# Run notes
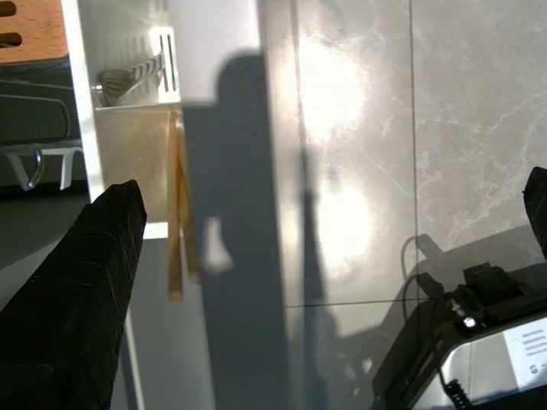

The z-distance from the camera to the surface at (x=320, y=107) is 789mm.
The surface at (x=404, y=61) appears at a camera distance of 768mm.
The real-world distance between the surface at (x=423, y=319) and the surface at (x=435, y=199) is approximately 221mm.
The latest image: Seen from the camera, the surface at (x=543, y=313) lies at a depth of 646mm.
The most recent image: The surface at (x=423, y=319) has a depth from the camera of 871mm.
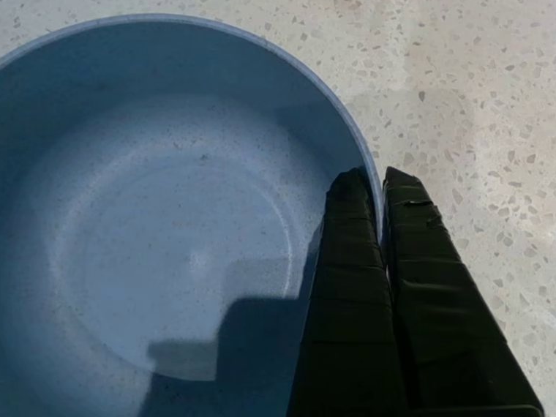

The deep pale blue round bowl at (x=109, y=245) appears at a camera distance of 171mm.
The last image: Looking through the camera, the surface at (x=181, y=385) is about 158mm away.
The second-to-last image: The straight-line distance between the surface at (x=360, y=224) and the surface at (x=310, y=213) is 85mm.
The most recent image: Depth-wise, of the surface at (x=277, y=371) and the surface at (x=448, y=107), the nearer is the surface at (x=277, y=371).
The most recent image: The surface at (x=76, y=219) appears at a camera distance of 169mm.
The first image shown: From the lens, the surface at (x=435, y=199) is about 807mm away.
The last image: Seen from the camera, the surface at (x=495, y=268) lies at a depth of 166mm.
